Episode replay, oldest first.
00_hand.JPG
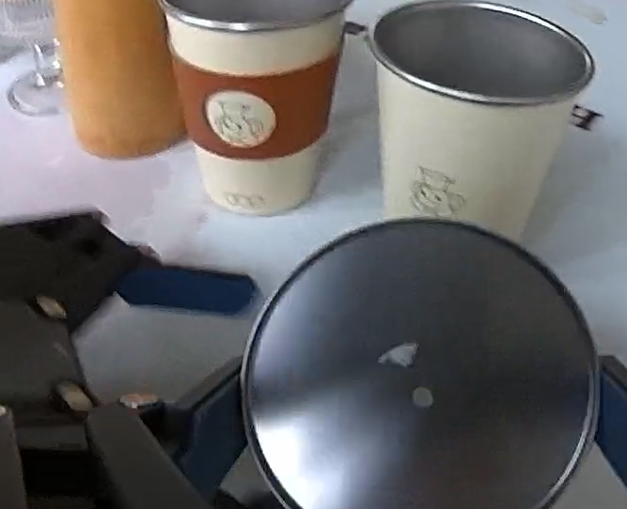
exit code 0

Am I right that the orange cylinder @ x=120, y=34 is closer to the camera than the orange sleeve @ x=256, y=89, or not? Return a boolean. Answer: false
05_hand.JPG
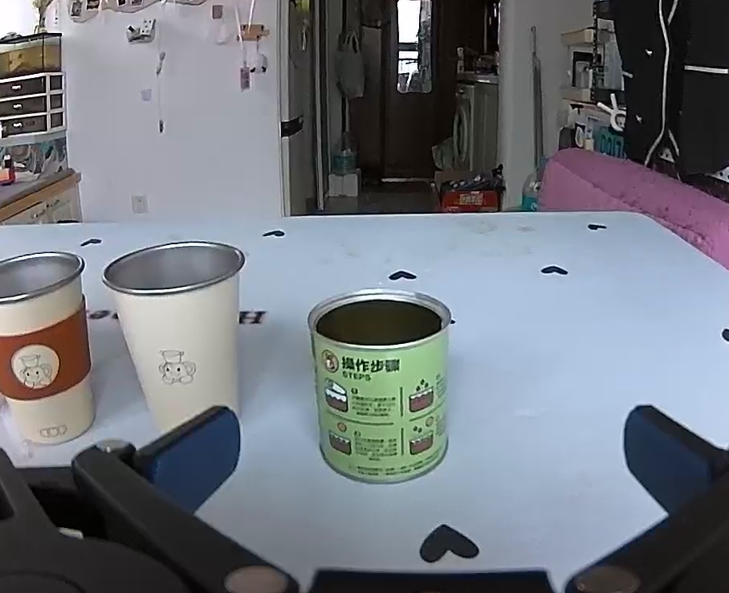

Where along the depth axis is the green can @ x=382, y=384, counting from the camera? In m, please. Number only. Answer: 0.289
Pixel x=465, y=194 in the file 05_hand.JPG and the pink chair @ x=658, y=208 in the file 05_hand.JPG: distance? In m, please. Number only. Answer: 2.095
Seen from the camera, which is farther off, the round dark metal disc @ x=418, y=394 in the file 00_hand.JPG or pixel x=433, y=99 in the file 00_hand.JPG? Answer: pixel x=433, y=99 in the file 00_hand.JPG
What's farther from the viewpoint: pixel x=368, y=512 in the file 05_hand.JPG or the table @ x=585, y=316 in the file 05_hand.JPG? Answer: table @ x=585, y=316 in the file 05_hand.JPG
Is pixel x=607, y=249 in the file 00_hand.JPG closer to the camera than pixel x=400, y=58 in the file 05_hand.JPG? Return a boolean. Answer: true
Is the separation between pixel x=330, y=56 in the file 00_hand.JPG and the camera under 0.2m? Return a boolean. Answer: false
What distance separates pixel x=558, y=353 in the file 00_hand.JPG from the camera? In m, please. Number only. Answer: 0.118
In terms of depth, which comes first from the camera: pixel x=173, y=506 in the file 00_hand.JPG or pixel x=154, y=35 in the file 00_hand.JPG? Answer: pixel x=173, y=506 in the file 00_hand.JPG
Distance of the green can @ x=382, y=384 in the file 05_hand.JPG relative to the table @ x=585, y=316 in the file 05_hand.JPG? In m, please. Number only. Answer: 0.285
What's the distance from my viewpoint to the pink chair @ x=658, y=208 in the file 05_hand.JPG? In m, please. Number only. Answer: 0.848
